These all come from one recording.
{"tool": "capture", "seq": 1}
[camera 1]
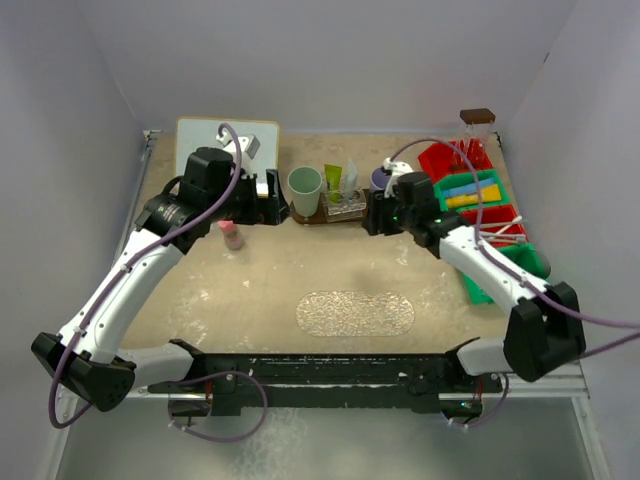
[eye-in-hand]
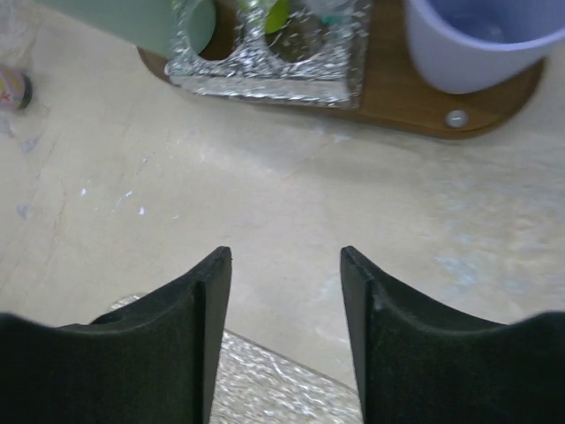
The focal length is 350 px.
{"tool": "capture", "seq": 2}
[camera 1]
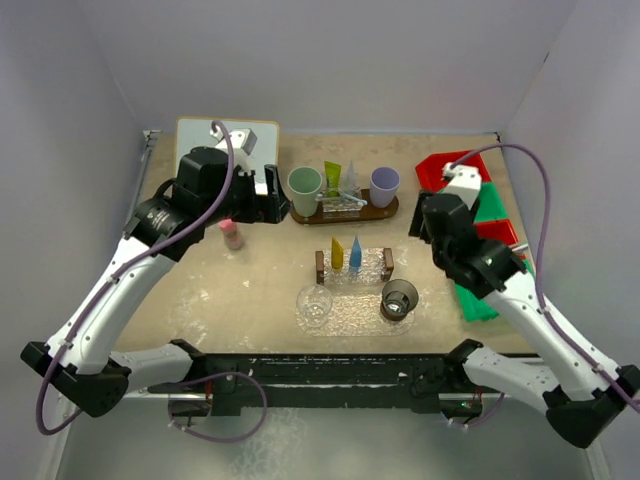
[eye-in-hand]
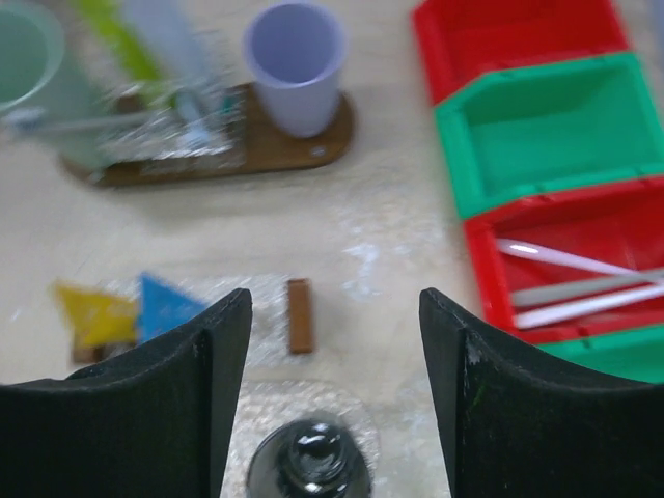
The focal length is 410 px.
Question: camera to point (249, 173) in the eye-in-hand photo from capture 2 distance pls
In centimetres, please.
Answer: From where the picture was taken, point (249, 173) in the eye-in-hand photo from capture 2 is about 41.0 cm away.

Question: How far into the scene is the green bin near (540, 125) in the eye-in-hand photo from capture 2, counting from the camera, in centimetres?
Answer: Measured from the camera, the green bin near (540, 125) in the eye-in-hand photo from capture 2 is 43.6 cm away.

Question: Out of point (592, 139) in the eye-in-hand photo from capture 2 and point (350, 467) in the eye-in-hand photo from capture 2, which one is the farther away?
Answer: Between point (592, 139) in the eye-in-hand photo from capture 2 and point (350, 467) in the eye-in-hand photo from capture 2, the more distant from the lens is point (592, 139) in the eye-in-hand photo from capture 2.

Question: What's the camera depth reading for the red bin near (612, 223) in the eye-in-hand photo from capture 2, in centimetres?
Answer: Seen from the camera, the red bin near (612, 223) in the eye-in-hand photo from capture 2 lies at a depth of 41.2 cm.

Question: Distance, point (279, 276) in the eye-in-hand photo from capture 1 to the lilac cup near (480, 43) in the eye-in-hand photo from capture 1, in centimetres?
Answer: distance from point (279, 276) in the eye-in-hand photo from capture 1 to the lilac cup near (480, 43) in the eye-in-hand photo from capture 1 is roughly 21.8 cm

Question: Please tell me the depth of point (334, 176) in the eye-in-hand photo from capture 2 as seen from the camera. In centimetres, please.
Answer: The depth of point (334, 176) in the eye-in-hand photo from capture 2 is 42.5 cm.

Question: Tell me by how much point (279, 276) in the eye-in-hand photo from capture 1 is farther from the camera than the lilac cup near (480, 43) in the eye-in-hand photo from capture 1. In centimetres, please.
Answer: The camera's distance to point (279, 276) in the eye-in-hand photo from capture 1 is greater than its distance to the lilac cup near (480, 43) in the eye-in-hand photo from capture 1 by 16.6 cm.

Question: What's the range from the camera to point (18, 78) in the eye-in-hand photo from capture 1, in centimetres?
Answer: The range from the camera to point (18, 78) in the eye-in-hand photo from capture 1 is 34.1 cm.

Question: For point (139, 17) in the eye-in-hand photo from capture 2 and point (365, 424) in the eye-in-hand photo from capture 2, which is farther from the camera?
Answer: Of point (139, 17) in the eye-in-hand photo from capture 2 and point (365, 424) in the eye-in-hand photo from capture 2, the more distant from the viewpoint is point (365, 424) in the eye-in-hand photo from capture 2.

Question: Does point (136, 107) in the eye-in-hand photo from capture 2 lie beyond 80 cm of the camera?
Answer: no

